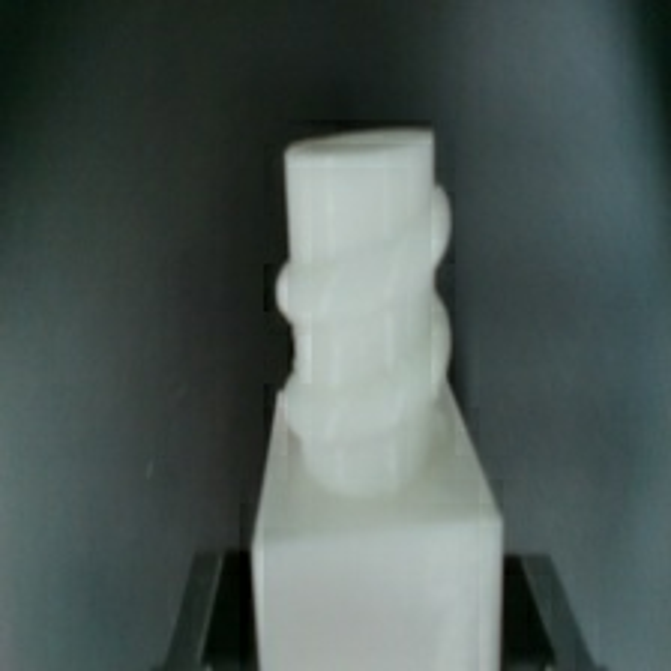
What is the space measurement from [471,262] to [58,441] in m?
0.081

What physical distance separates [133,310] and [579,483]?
0.090m

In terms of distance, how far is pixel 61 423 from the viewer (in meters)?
0.091

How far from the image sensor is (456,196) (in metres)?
0.086

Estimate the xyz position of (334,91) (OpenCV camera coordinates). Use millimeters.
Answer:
(-1, -23, 82)

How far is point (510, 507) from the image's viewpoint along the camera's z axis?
9.7 cm

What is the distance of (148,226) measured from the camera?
85 mm

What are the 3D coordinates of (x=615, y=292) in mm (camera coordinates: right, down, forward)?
(52, -4, 90)

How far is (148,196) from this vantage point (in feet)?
0.276

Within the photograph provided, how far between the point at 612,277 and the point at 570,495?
26 millimetres

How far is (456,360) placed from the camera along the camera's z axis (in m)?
0.091

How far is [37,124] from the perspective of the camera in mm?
81

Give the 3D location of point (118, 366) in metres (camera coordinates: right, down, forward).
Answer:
(-0.042, 0.004, 0.089)

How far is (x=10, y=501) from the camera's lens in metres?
0.094

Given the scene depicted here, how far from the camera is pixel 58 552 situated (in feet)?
0.314

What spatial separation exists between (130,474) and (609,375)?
9.4cm

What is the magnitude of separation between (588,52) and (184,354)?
78mm
